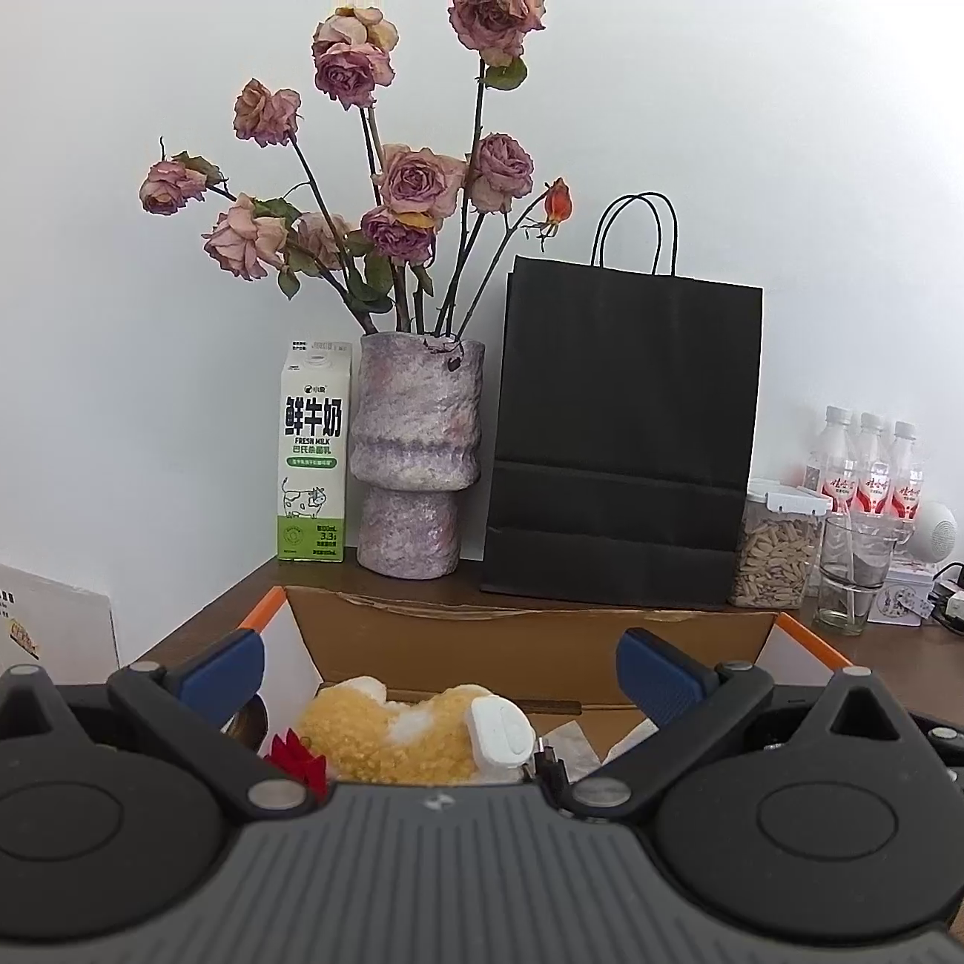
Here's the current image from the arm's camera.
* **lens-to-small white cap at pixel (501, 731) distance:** 17.6 cm
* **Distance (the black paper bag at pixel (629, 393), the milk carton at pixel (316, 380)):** 30.9 cm
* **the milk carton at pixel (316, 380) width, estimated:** 7.0 cm
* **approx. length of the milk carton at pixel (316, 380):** 23.3 cm
